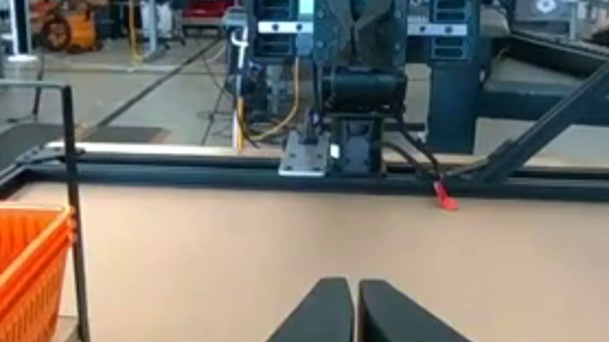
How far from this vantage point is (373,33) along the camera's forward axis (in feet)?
2.336

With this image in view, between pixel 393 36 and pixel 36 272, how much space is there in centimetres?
47.6

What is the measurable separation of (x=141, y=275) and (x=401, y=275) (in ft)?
0.692

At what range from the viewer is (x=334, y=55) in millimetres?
722

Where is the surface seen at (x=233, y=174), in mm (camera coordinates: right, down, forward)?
(-77, 4, 764)

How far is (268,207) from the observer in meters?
0.703

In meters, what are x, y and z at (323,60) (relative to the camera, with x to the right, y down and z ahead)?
(0.018, -0.112, 0.727)

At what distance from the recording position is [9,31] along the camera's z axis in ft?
12.988

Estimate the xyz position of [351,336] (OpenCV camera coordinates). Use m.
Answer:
(0.006, 0.020, 0.084)

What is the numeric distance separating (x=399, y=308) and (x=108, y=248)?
1.799 ft

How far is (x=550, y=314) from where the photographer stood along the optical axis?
0.525m

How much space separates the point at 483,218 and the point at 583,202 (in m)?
0.123

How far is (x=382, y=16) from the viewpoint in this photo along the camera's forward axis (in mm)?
707

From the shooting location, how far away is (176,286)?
0.553 meters

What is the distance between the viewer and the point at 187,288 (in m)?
0.549

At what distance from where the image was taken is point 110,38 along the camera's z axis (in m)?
4.148

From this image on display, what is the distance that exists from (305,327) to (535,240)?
60.2 centimetres
